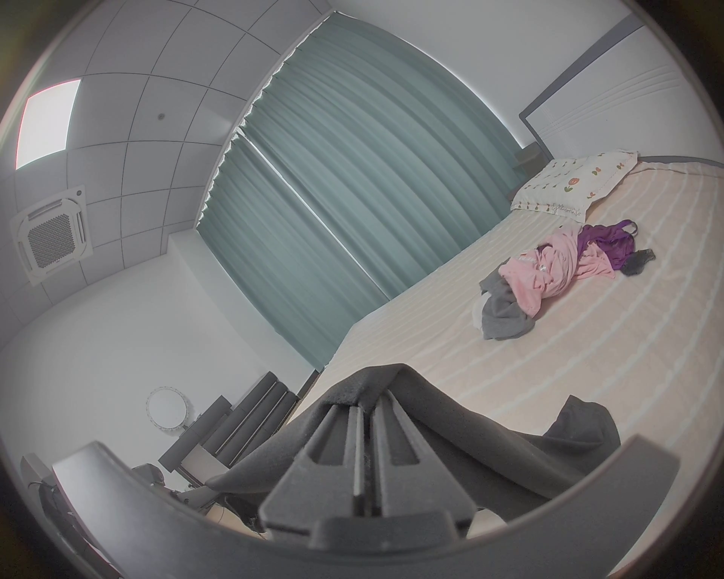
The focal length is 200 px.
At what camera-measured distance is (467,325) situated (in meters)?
0.562

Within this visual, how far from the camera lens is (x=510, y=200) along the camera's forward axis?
120.5cm

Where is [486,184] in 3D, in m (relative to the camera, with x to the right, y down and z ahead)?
(0.973, -0.818, 1.241)

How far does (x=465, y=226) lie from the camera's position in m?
1.410

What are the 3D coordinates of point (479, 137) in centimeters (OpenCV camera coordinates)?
(90.6, -117.0, 111.3)

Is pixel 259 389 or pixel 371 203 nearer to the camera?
pixel 371 203

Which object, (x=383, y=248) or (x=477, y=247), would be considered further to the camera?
(x=383, y=248)

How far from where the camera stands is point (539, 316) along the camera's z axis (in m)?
0.364

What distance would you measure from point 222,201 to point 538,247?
9.754 ft

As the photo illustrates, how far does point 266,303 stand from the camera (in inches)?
95.82

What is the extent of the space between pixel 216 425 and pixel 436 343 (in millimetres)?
2252

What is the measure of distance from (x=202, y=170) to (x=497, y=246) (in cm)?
302.1

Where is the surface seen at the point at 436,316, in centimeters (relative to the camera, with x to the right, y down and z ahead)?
(30.9, 11.0, 76.8)

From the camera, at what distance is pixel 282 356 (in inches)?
97.37

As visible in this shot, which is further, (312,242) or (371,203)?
(312,242)

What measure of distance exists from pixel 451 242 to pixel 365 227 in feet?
2.419

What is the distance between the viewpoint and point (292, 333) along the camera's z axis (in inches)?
98.73

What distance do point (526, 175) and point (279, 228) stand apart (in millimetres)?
2325

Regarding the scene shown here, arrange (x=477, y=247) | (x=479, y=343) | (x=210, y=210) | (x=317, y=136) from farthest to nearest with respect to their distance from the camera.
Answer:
(x=210, y=210)
(x=317, y=136)
(x=477, y=247)
(x=479, y=343)

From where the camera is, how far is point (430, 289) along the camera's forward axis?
1071 mm

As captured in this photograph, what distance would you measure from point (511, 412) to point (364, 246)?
161.5 centimetres

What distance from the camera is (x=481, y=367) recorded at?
0.397 meters

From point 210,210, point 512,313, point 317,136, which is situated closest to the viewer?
point 512,313
